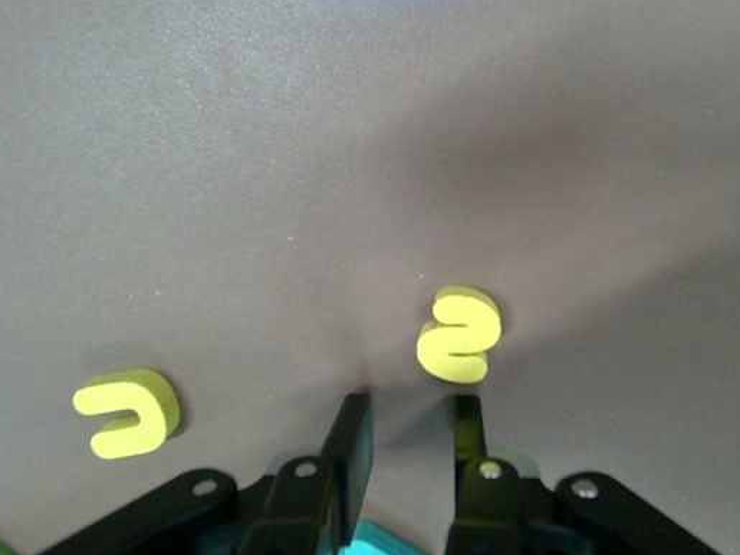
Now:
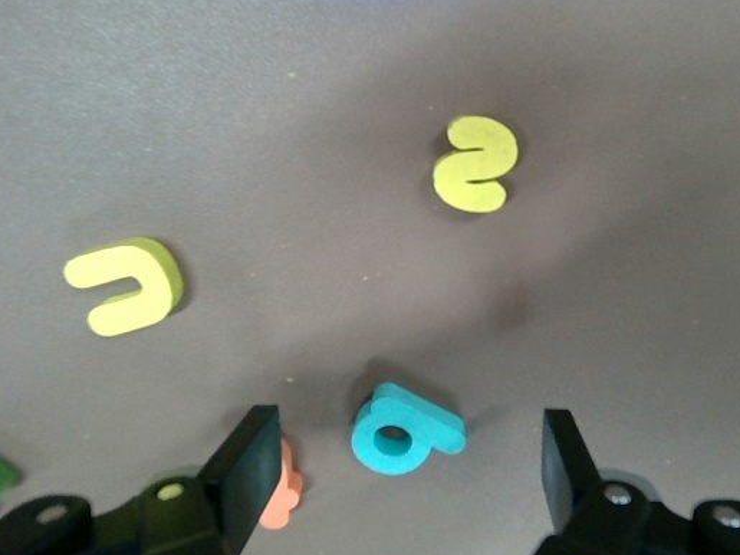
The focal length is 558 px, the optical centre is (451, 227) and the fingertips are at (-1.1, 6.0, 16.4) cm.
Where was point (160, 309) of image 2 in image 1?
[155, 440]
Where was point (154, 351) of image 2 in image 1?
[150, 471]
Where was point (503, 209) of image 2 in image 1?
[484, 379]
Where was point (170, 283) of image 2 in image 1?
[165, 418]
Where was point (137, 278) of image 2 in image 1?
[136, 410]
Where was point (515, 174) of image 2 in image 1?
[498, 347]
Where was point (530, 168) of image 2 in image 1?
[516, 340]
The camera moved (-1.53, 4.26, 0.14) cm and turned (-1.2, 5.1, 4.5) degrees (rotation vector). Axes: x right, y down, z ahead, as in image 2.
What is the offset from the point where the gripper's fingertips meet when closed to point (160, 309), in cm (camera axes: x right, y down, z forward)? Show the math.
Same point in image 1: (155, 440)
Lens distortion: small
Without the rotation = (155, 440) rotated by (1.2, -5.1, -4.5) degrees = (109, 463)
Parallax in y = 463 - 309 = 154 px
Pixels from centre = 463 - 227 = 236 px
Depth = (focal length * move down - pixels from centre * move ahead) / parallax = (558 * 4.26 - 236 * 0.14) / 154 = (2377.08 - 33.04) / 154 = 2344.04 / 154 = 15.2 cm
Right of the camera = (x - centre x) * depth / focal length = (160 - 451) * 15.2 / 558 = -7.9 cm
Down from the camera = (y - centre y) * depth / focal length = (309 - 227) * 15.2 / 558 = 2.2 cm
From the fingertips = (right, down, depth) - fingertips = (-7.9, 2.2, 15.2) - (-1.1, 6.0, 16.4) = (-6.8, -3.8, -1.2) cm
Would the fingertips close on that exact spot? no
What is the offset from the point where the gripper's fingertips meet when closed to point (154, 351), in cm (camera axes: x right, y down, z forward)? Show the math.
Same point in image 1: (150, 471)
Lens distortion: small
Without the rotation = (150, 471) rotated by (1.2, -5.1, -4.5) degrees = (107, 495)
Parallax in y = 495 - 351 = 144 px
Pixels from centre = 495 - 227 = 268 px
Depth = (focal length * move down - pixels from centre * move ahead) / parallax = (558 * 4.26 - 268 * 0.14) / 144 = (2377.08 - 37.52) / 144 = 2339.56 / 144 = 16.2 cm
Right of the camera = (x - centre x) * depth / focal length = (154 - 451) * 16.2 / 558 = -8.6 cm
Down from the camera = (y - centre y) * depth / focal length = (351 - 227) * 16.2 / 558 = 3.6 cm
From the fingertips = (right, down, depth) - fingertips = (-8.6, 3.6, 16.2) - (-1.1, 6.0, 16.4) = (-7.5, -2.4, -0.2) cm
Would the fingertips close on that exact spot? no
